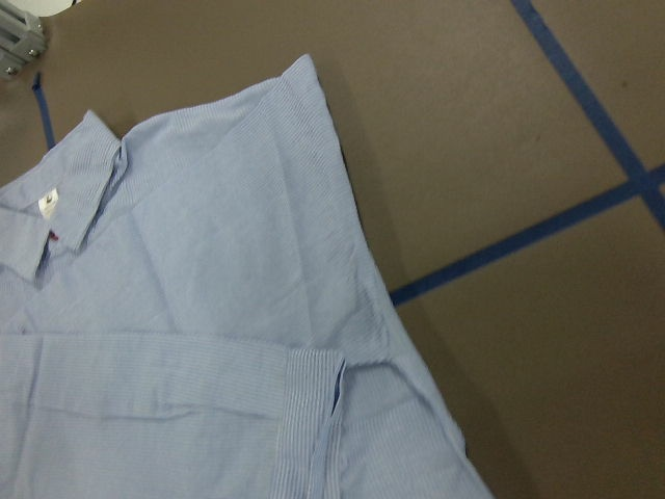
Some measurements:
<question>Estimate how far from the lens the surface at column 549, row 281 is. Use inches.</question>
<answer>Its depth is about 10.8 inches.</answer>
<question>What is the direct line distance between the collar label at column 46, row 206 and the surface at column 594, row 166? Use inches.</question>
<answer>About 17.6 inches apart.</answer>
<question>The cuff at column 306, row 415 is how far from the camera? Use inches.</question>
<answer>It's about 11.9 inches away.</answer>
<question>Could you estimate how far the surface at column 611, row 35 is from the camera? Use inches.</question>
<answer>The camera is 11.1 inches from the surface at column 611, row 35.</answer>
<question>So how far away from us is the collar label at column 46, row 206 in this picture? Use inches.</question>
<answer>I'd say 17.4 inches.</answer>
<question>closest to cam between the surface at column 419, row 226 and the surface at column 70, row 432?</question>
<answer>I'd say the surface at column 419, row 226.</answer>
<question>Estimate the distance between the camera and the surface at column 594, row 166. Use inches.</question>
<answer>10.8 inches or so.</answer>
